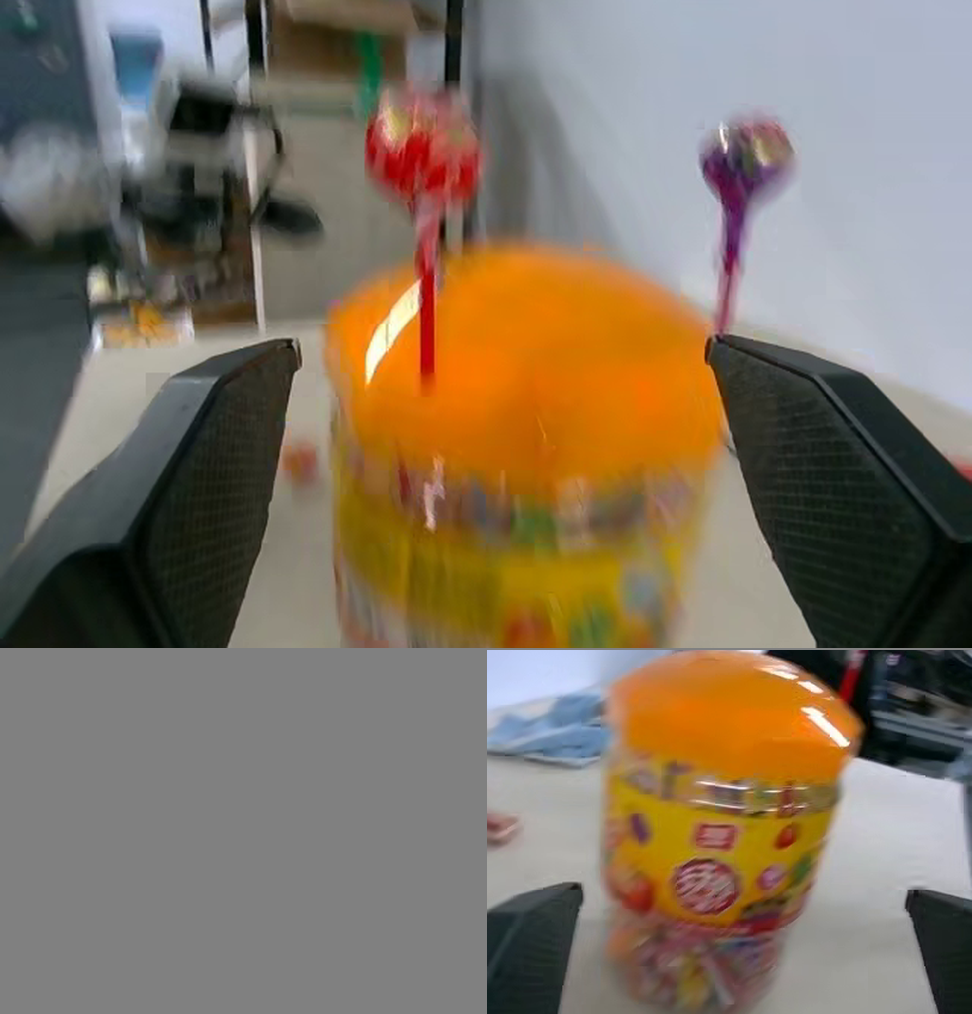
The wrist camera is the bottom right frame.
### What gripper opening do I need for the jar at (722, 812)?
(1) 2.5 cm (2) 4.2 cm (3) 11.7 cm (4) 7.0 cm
3

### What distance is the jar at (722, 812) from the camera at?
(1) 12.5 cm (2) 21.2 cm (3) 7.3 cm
2

